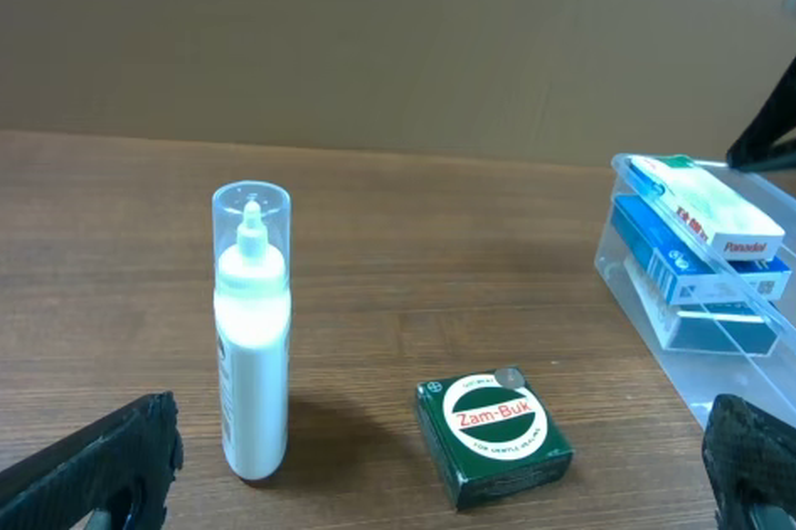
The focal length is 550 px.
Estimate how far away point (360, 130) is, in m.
0.605
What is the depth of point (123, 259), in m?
0.388
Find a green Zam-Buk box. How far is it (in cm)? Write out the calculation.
Pixel: (495, 438)
Endpoints: (476, 373), (512, 492)
Size in pixels = √((512 − 476)² + (492 − 373)²) = 124 px
Actual size ≈ 6.4 cm
Depth = focal length × actual size ÷ size in pixels = 550 × 6.4 ÷ 124 = 28.4 cm
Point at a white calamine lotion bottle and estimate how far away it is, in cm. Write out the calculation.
Pixel: (251, 202)
Endpoints: (217, 330), (288, 330)
Size in pixels = 288 − 217 = 71 px
Actual size ≈ 2.7 cm
Depth = focal length × actual size ÷ size in pixels = 550 × 2.7 ÷ 71 = 20.9 cm
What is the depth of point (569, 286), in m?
0.446
